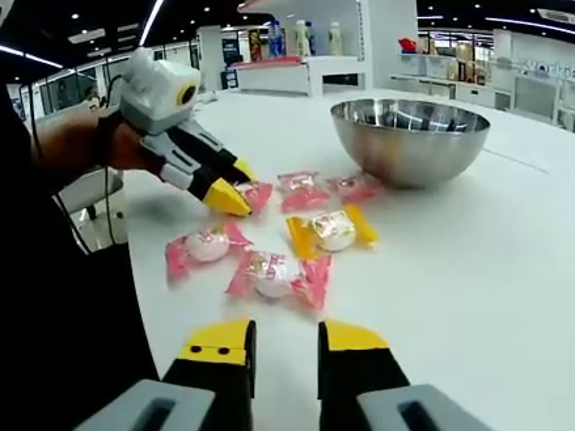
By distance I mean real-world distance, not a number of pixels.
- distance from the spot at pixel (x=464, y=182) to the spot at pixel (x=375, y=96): 80.3 centimetres
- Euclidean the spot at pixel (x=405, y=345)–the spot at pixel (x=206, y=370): 12.3 centimetres
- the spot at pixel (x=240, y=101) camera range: 112.2 centimetres
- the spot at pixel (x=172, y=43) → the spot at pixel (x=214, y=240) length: 776.9 centimetres
